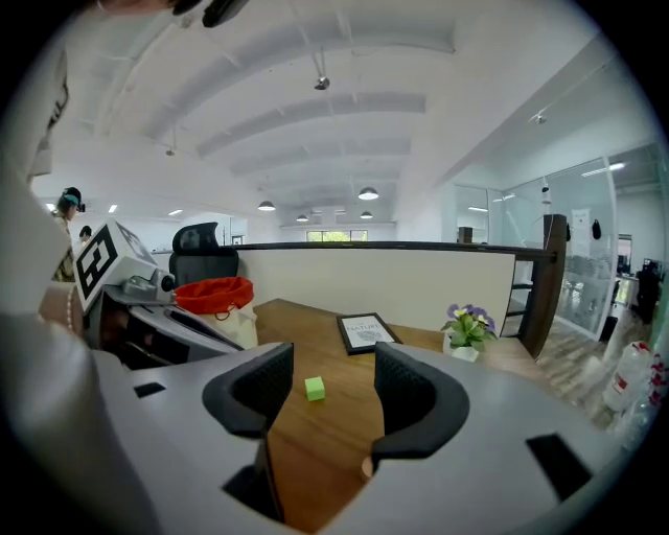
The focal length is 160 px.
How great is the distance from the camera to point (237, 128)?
2.440 metres

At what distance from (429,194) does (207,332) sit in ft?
12.977

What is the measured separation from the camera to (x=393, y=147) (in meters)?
3.293

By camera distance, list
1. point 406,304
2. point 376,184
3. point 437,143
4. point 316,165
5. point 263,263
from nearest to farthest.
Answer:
point 406,304
point 263,263
point 437,143
point 316,165
point 376,184

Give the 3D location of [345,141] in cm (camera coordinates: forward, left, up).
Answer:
(325.0, -31.4, 294.9)

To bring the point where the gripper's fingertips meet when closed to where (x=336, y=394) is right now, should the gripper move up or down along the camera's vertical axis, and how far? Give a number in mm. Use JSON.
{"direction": "down", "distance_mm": 194}

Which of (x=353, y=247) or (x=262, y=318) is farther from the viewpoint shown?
(x=353, y=247)

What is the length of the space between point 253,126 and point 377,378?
423.9 centimetres

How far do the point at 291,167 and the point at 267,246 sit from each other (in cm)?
451.1

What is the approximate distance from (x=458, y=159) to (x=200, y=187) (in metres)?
5.637

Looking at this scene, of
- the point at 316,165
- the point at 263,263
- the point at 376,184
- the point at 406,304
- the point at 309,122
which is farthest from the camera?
the point at 376,184

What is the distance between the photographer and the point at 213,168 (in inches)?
137.82

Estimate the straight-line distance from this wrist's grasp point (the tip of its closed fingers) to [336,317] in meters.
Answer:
0.501

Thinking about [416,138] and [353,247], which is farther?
[416,138]

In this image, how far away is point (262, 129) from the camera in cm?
266.5

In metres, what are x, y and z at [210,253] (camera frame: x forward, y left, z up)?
(0.732, 0.659, 0.056)

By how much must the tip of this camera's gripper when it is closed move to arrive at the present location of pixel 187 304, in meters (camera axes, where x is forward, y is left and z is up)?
(0.111, 0.250, -0.020)

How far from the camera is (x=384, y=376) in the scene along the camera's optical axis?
0.087 m

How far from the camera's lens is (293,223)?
21.208 ft

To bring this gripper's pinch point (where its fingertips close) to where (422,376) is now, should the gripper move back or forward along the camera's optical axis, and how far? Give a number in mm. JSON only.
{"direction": "back", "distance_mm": 51}

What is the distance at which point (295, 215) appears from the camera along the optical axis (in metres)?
6.400

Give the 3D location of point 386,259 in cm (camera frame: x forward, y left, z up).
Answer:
(66.6, -23.4, 1.8)

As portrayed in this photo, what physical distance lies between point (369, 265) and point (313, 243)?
28.5cm

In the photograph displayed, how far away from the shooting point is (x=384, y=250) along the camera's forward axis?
0.667 m

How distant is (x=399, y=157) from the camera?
355.9 cm

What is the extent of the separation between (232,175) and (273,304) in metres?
5.441
